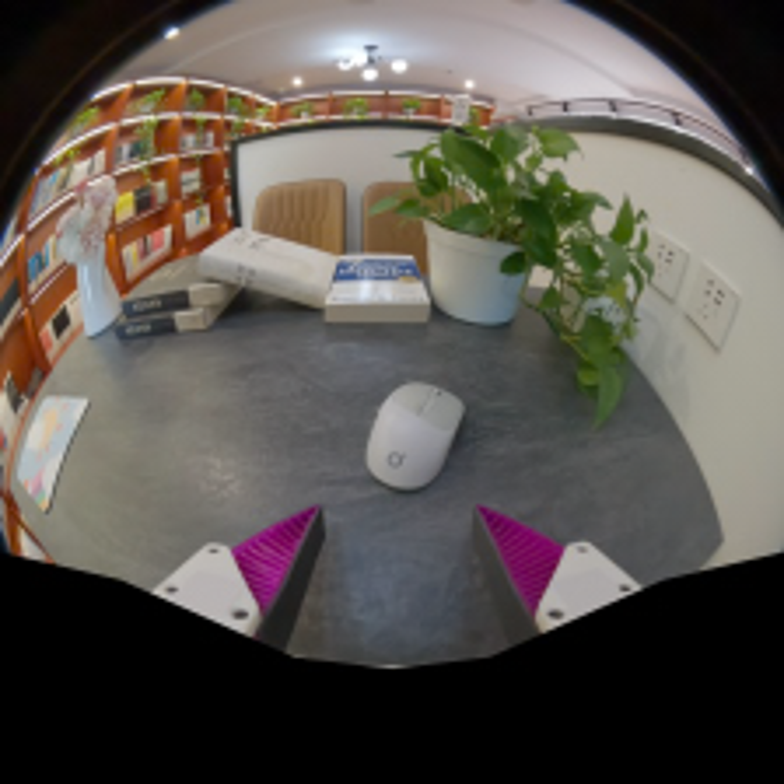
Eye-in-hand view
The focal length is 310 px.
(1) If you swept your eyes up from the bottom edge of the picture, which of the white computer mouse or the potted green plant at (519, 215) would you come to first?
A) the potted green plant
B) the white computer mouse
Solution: B
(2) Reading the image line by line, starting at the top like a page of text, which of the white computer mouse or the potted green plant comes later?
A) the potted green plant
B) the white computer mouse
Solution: B
